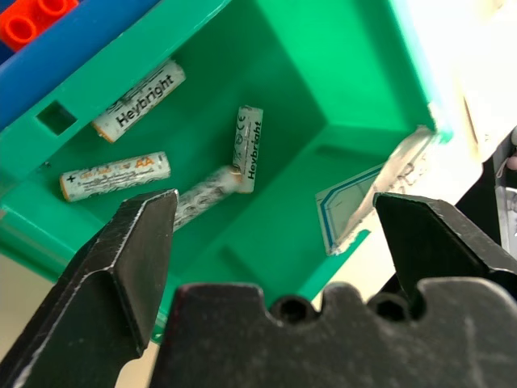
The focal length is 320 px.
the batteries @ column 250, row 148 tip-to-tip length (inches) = 2.2
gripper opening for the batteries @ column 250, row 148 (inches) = 0.6
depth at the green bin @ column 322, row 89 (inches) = 8.5
